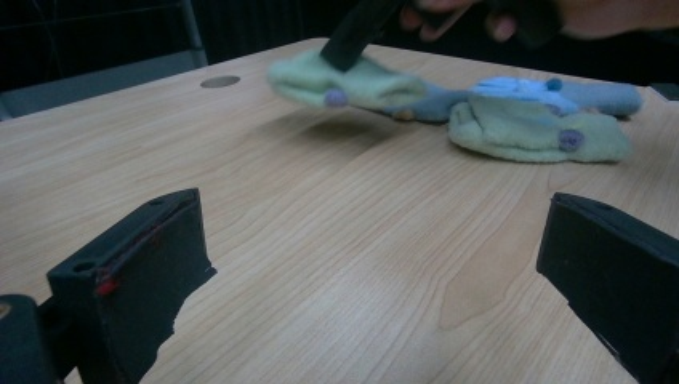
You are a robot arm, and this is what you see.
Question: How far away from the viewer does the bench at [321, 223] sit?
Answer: 0.202 meters

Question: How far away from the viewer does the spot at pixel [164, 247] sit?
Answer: 0.074 meters

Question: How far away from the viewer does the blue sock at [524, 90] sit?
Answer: 0.333 meters

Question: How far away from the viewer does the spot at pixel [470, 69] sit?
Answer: 0.426 meters

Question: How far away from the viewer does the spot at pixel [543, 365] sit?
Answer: 0.128 meters

